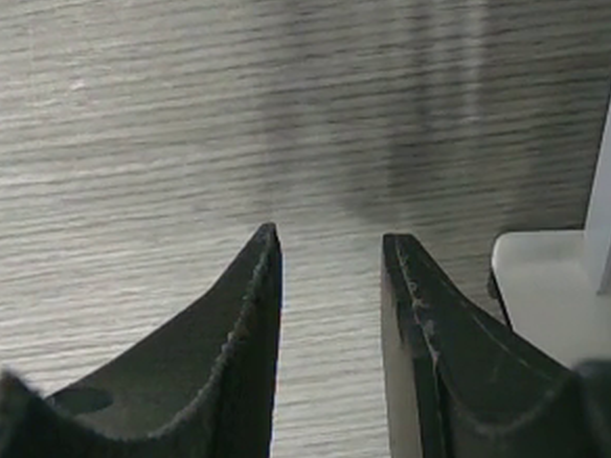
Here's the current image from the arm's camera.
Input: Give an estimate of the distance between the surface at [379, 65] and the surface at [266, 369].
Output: about 5.6cm
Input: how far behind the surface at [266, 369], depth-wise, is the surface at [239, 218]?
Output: about 4.4cm
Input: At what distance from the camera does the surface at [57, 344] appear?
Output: about 17.5cm
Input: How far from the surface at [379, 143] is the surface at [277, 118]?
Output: about 1.9cm
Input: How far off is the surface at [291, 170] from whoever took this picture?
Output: about 15.1cm
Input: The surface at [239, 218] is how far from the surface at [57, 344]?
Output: about 5.0cm
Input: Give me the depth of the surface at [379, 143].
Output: about 14.8cm
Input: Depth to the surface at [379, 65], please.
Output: about 13.8cm
